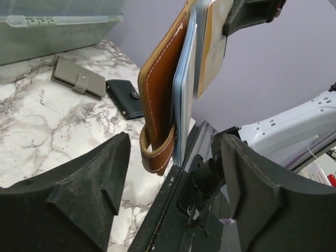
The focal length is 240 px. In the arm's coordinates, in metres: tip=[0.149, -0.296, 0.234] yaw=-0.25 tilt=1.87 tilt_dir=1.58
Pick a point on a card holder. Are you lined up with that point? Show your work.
Card holder: at (162, 82)
Going straight down, the gripper lands at: (175, 139)
Error right in the image ≈ -0.030 m
Error up in the image ≈ -0.011 m (measured parallel to the ground, though from here the point appears above the landing spot)
Image right, in the arm's axes = (cos(yaw), sin(yaw)) = (cos(-0.25), sin(-0.25)) = (0.969, -0.247)
Image up, in the arm's axes = (-sin(yaw), cos(yaw)) = (0.247, 0.969)
Move = error right · image right + error up · image up = -0.030 · (0.969, -0.247) + (-0.011) · (0.247, 0.969) = (-0.032, -0.003) m
New position = tip + move = (0.149, -0.296) + (-0.032, -0.003) = (0.117, -0.299) m
Distance to move = √((-0.032)² + (-0.003)²) = 0.032 m
Lined up (within 0.02 m)? 0.032 ≥ 0.02, so no
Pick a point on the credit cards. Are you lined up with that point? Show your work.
Credit cards: at (211, 34)
Going straight down, the gripper lands at: (175, 139)
Error right in the image ≈ -0.013 m (measured parallel to the ground, though from here the point appears right of the landing spot)
Error up in the image ≈ 0.061 m
Image right, in the arm's axes = (cos(yaw), sin(yaw)) = (cos(-0.25), sin(-0.25)) = (0.969, -0.247)
Image up, in the arm's axes = (-sin(yaw), cos(yaw)) = (0.247, 0.969)
Move = error right · image right + error up · image up = -0.013 · (0.969, -0.247) + 0.061 · (0.247, 0.969) = (0.002, 0.062) m
New position = tip + move = (0.149, -0.296) + (0.002, 0.062) = (0.151, -0.234) m
Distance to move = √(0.002² + 0.062²) = 0.062 m
Lined up (within 0.02 m)? 0.062 ≥ 0.02, so no
